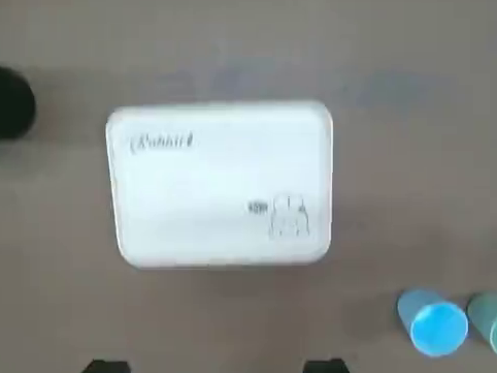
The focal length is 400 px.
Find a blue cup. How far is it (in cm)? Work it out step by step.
Position in the image: (435, 323)
Opposite edges: (419, 290), (451, 352)
Size in pixels = √((451 − 419)² + (352 − 290)²) = 70 px
True size ≈ 9.3 cm
Distance = focal length × true size ÷ size in pixels = 400 × 9.3 ÷ 70 = 53.1 cm
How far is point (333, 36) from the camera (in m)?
0.515
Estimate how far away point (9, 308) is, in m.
0.614
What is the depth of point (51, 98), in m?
0.536
